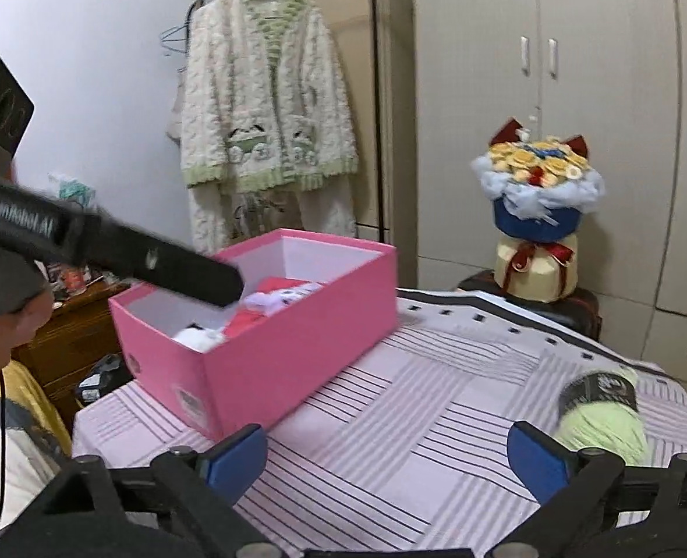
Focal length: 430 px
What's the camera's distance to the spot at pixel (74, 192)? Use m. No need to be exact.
It's about 1.29 m away.

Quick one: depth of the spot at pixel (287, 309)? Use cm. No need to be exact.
Depth: 38 cm.

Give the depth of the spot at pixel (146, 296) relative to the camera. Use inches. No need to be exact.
Approximately 19 in.

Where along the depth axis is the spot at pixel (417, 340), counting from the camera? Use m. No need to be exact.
0.52 m from the camera.

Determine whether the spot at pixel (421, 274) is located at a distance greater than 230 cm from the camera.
no

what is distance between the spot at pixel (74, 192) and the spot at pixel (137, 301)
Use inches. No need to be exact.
Around 45 in, point to point.

